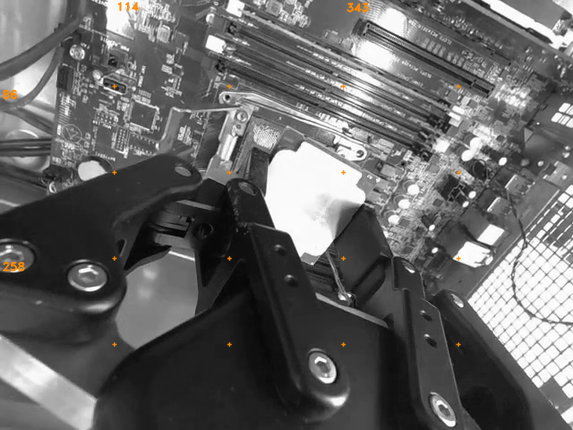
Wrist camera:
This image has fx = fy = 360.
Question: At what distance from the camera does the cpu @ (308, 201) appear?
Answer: Its depth is about 14.5 centimeters.

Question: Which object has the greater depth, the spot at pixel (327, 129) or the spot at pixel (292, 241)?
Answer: The spot at pixel (327, 129) is further.

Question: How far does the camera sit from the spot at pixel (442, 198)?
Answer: The depth is 26.2 centimeters.

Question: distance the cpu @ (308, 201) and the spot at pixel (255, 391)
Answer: Best guess: 9.3 centimeters.

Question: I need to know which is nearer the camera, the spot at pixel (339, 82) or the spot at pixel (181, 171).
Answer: Pretty sure it's the spot at pixel (181, 171).

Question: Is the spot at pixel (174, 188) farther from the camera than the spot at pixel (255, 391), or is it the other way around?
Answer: The farther one is the spot at pixel (174, 188).

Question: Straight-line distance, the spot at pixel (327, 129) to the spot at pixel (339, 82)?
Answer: It comes to 3.0 centimeters.

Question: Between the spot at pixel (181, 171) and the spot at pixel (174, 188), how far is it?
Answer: Approximately 1.0 centimeters.

